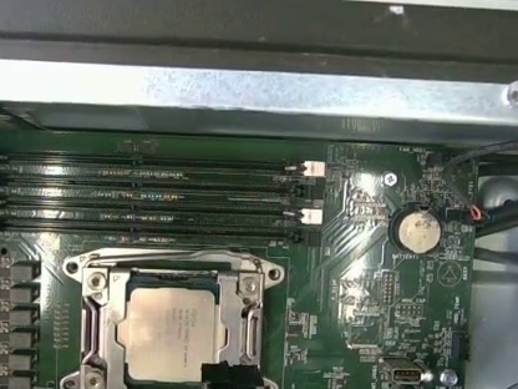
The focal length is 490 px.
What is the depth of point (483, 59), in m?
0.082
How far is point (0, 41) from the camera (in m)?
0.079
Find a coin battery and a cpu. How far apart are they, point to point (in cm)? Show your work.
Coin battery: at (416, 227), depth: about 23.0 cm
Cpu: at (171, 328), depth: about 22.6 cm
Difference in the image plane: about 12.4 cm
Depth difference = 23.0 - 22.6 = 0.4 cm
Total distance = sqrt(difference in the image plane^2 + depth difference^2) = sqrt(12.4^2 + 0.4^2) = 12.4 cm
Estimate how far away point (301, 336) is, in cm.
23.7
